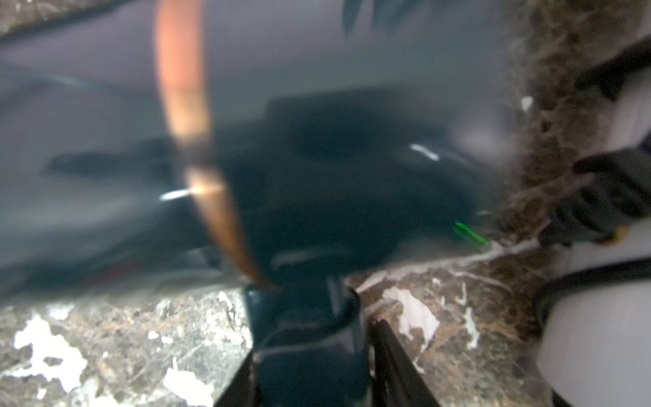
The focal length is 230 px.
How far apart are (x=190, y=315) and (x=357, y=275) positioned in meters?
0.078

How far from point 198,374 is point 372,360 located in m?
0.084

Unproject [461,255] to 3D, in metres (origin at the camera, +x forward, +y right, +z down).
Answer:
(0.093, 0.057, 0.020)

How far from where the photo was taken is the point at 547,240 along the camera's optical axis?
86mm

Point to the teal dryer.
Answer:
[303, 317]

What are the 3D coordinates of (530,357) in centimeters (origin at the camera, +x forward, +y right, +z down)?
(9.5, 8.6, 6.0)

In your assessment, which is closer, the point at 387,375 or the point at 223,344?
the point at 387,375

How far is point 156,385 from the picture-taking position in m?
0.107

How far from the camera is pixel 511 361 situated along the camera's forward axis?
0.095 m

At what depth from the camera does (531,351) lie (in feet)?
0.309

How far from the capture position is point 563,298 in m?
0.074

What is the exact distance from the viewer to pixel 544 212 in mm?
90

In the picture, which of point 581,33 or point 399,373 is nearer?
point 399,373

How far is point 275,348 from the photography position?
65mm

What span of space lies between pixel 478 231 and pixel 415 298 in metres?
0.036

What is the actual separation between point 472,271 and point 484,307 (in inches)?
0.60

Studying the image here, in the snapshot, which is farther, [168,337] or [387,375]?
[168,337]

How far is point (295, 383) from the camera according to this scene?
6.5 centimetres
